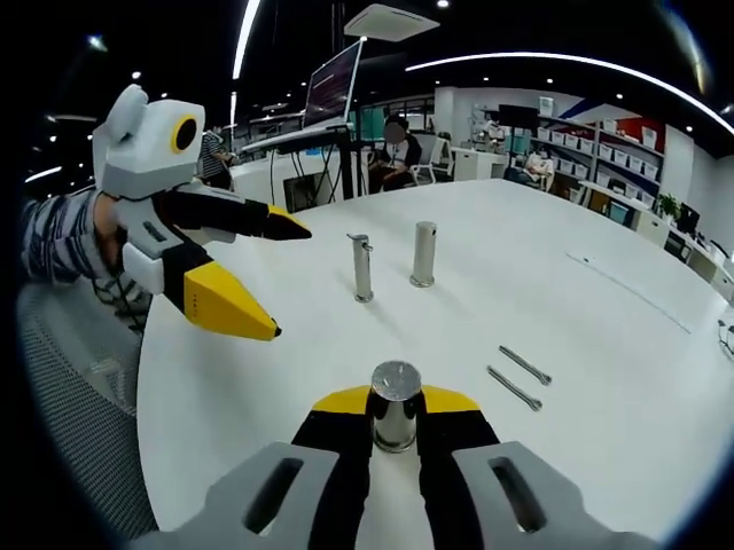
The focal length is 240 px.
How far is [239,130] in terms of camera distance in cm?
351.8

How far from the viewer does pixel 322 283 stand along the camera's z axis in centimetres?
25.7

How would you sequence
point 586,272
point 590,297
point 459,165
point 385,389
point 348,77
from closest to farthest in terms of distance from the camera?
point 385,389, point 590,297, point 586,272, point 348,77, point 459,165

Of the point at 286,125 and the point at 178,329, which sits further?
the point at 286,125

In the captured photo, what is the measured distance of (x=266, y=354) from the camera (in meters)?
0.174

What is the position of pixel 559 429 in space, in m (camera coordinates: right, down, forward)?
(0.119, 0.100, 0.107)

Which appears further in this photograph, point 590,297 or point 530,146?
point 530,146

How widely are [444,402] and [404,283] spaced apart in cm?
17.2

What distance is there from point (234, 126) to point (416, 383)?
5425 millimetres

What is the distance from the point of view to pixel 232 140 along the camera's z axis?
351.6cm

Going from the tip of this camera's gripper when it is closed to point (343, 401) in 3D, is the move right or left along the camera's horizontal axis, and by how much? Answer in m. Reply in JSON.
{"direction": "left", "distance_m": 0.020}

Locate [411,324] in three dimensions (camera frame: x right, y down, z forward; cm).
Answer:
(2.5, 3.8, 20.3)

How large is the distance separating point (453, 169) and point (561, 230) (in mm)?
3214

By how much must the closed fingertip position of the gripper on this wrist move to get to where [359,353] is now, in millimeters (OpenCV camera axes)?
(-21, -6, 52)

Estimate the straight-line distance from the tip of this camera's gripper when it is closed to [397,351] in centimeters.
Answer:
5.5

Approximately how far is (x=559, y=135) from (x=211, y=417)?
5495 millimetres

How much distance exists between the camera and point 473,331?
0.193 meters

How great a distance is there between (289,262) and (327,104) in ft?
1.665

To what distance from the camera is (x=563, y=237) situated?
377 millimetres

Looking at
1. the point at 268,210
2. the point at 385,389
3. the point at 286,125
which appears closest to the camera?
the point at 385,389

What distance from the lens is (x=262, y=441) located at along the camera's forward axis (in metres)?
0.113

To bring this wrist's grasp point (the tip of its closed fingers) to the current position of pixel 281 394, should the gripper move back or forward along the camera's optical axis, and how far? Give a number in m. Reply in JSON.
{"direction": "forward", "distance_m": 0.019}

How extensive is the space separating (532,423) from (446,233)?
30.5 cm

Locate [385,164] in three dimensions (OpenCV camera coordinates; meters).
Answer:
(0.044, -1.149, 2.216)

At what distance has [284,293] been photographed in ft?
0.796

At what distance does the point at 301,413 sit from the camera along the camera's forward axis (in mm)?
134

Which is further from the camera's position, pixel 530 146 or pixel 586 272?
pixel 530 146
